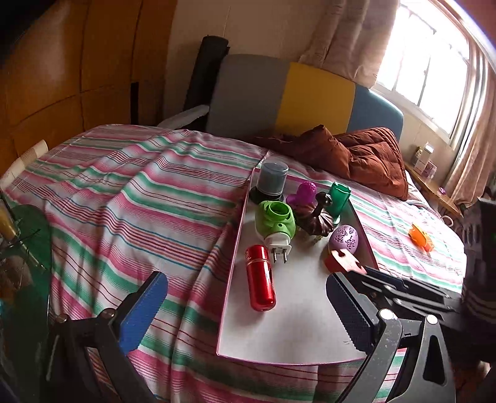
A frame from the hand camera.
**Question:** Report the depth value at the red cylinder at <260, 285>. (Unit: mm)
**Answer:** It's about 175 mm away.

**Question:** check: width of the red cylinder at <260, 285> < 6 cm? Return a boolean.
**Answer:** True

